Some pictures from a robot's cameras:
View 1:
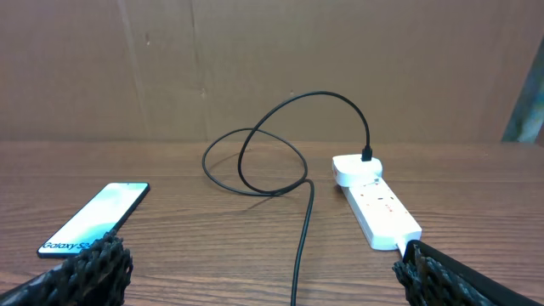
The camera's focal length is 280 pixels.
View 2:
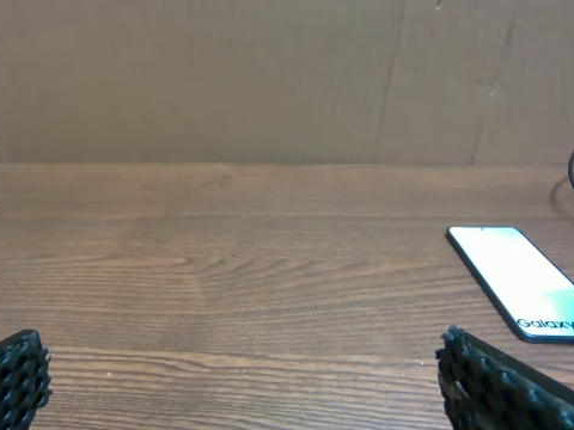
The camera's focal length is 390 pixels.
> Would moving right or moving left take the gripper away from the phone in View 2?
Left.
